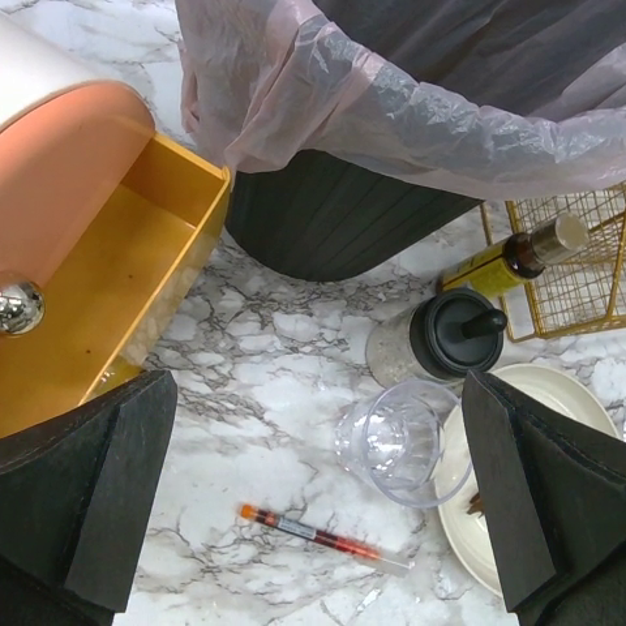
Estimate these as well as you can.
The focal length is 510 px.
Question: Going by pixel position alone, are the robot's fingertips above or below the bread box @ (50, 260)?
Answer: Below.

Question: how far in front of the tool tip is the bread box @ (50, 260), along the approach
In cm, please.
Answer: Approximately 6.8 centimeters.

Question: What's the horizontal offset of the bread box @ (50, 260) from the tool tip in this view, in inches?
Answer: 4.3 inches left.

